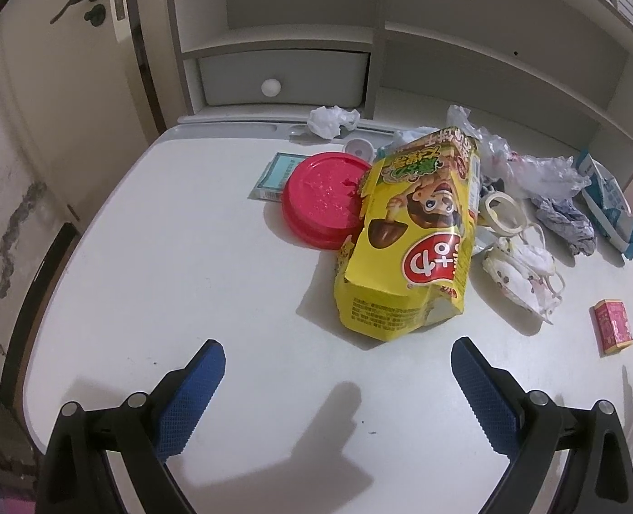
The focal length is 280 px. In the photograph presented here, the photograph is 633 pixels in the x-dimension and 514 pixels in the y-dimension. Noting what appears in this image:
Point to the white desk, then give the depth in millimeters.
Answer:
(189, 263), 197 millimeters

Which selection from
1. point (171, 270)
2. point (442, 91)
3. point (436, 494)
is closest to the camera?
point (436, 494)

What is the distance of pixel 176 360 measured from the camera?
0.506ft

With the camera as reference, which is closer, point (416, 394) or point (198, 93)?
point (416, 394)

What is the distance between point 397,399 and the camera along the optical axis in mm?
142

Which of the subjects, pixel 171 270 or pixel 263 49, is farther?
pixel 263 49

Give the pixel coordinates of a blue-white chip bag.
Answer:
[609,204]

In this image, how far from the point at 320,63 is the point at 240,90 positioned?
117 millimetres

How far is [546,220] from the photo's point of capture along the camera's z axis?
219mm

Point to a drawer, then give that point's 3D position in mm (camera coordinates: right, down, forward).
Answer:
(284, 84), at (-45, -224, 313)

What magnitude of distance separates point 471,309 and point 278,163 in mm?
214

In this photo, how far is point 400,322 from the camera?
0.478 feet

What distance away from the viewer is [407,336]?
0.543 feet

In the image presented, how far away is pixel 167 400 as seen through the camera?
0.065 metres

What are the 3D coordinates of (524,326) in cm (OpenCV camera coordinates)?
(15.8, 5.2, 16.6)

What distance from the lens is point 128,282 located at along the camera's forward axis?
0.186m

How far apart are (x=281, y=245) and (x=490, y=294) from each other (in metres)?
0.164

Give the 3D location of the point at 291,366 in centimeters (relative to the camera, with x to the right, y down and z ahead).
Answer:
(-1.5, 6.4, 15.5)

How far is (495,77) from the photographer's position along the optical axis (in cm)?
32.9

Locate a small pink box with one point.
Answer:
[611,327]

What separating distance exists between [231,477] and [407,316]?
0.446ft

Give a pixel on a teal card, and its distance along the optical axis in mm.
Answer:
[277, 179], 249 mm

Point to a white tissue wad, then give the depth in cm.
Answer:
(332,120), 27.4 cm
